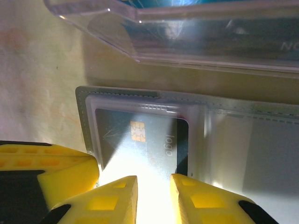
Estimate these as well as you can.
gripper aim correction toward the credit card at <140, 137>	Left 0.7 centimeters, up 2.1 centimeters
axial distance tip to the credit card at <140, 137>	1.1 centimeters
